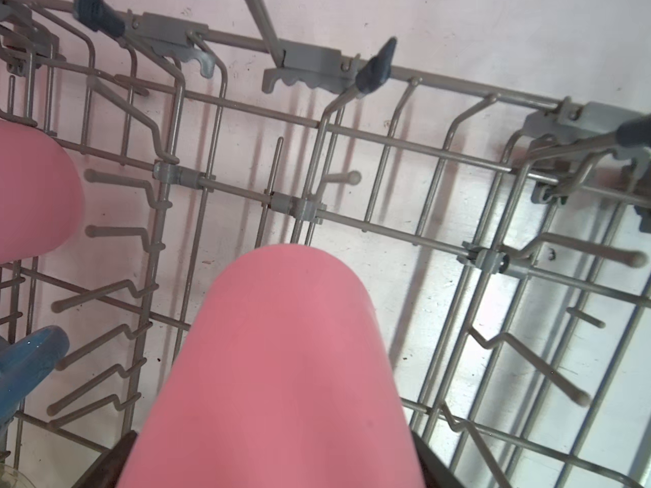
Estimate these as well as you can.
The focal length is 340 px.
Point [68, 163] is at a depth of 0.19 metres.
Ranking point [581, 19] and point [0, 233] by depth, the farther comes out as point [581, 19].
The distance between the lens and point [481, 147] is 0.23 metres.
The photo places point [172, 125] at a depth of 0.19 metres.
